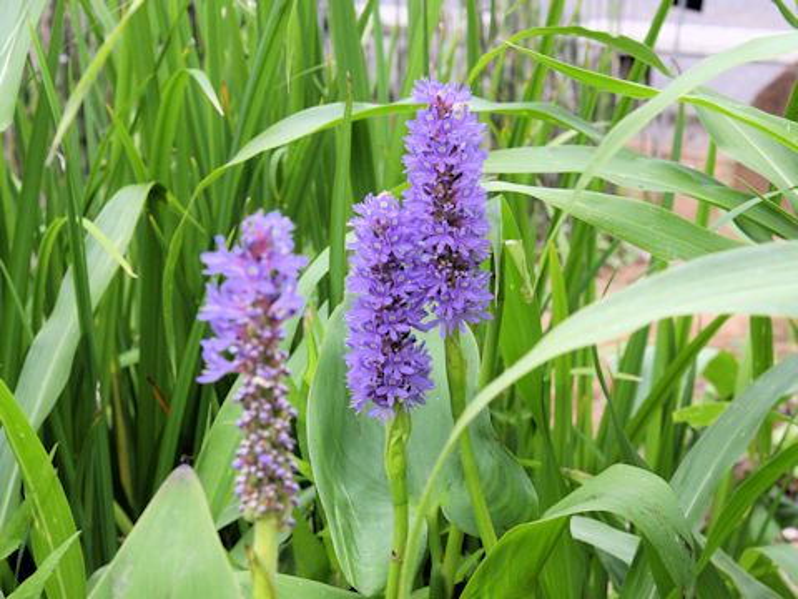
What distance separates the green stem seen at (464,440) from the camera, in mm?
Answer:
~744 millimetres
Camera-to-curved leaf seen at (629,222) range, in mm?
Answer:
~827 millimetres
